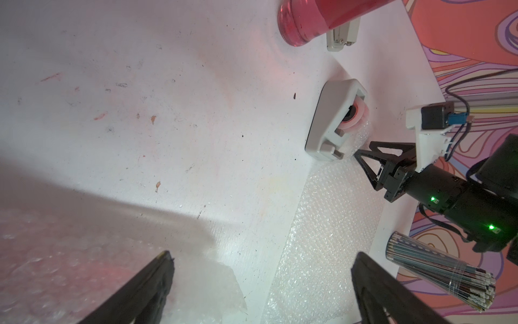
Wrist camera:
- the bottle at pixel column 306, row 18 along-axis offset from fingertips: 18.9cm
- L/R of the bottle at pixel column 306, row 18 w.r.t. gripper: Right
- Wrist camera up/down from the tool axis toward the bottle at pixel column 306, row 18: Up
